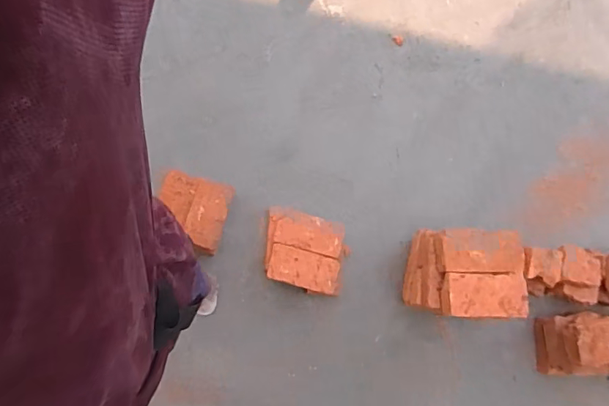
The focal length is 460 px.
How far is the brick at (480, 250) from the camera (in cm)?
114.0
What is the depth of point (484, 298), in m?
1.103
